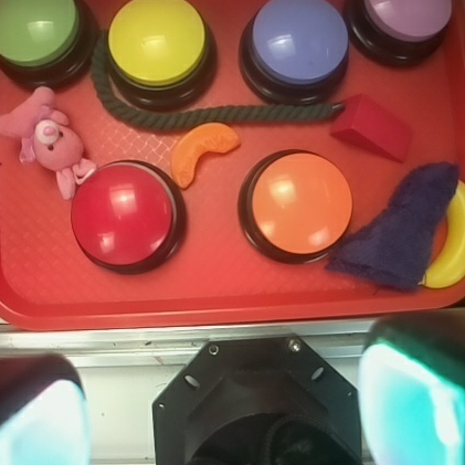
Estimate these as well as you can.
Question: If a person described the bunny as being to the left of the red wedge block at [369, 126] here, did they make an error?
Answer: no

Question: To slide the green button at [33, 25] away from the red wedge block at [369, 126], which way do I push it, left or right, from the camera's view?
Answer: left

Question: In standard image coordinates, where y grows downward, which of the bunny or the green button at [33, 25] has the smaller y value?
Answer: the green button

Question: Which way should I slide the crop box to centre the bunny, right or left?
Answer: left

